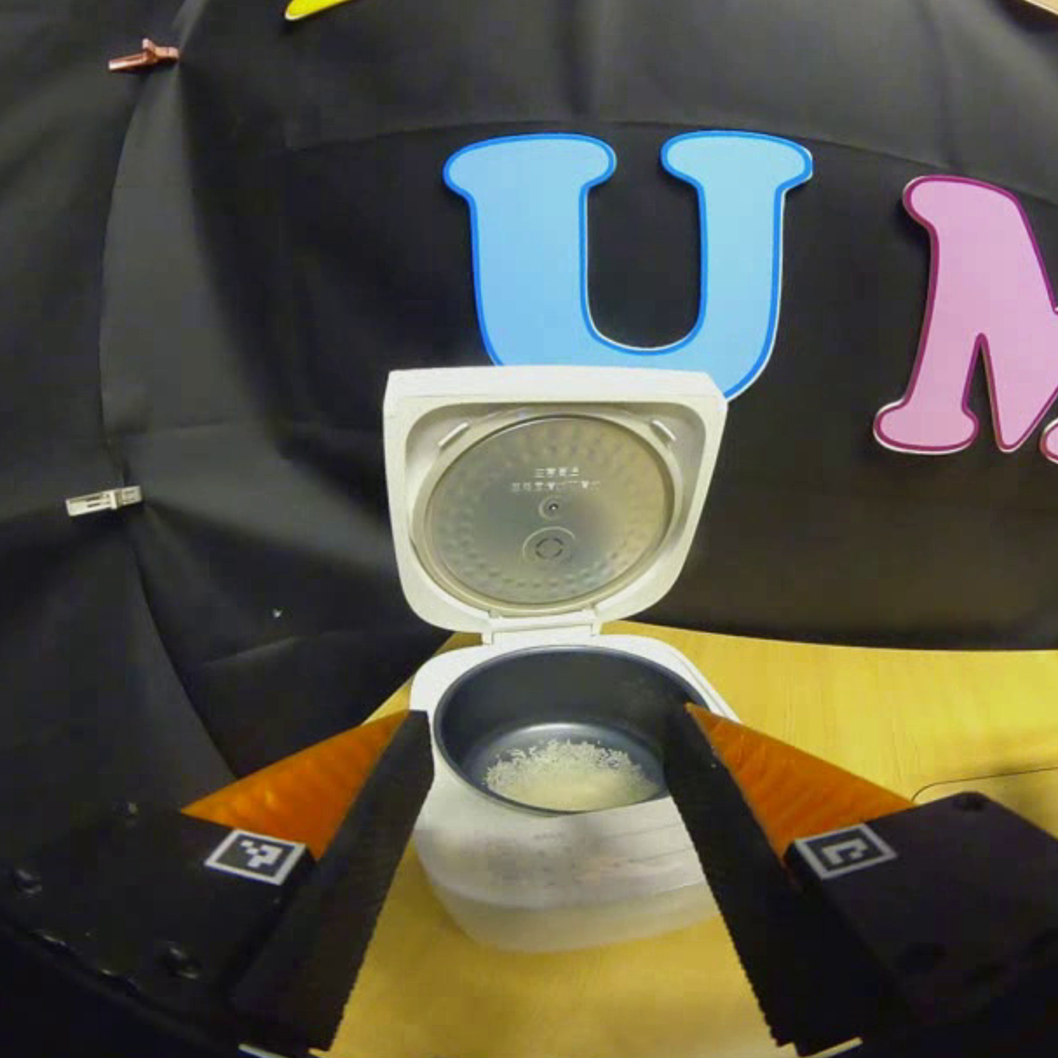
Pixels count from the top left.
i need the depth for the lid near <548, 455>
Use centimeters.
Around 37.3 cm
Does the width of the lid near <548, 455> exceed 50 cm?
No
